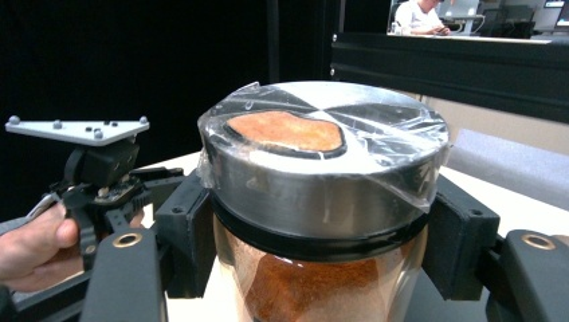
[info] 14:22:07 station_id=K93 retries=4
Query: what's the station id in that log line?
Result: it's K93
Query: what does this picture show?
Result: a close-up of a silver-lidded jar with something reddish-brown inside, held between black gripper fingers.
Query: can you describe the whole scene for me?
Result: a jar with a shiny metal lid and some clear plastic film on it sits between the dark jaws of a gripper, over a pale surface. on the left there's a hand by a black mechanism with a white plate dotted with small grey balls, against a black backdrop. someone in a white top is partly visible in the background at the top right.
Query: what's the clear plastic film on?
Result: the clear plastic film is on top of the shiny silver lid.
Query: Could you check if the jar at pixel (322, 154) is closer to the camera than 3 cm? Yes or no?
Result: No.
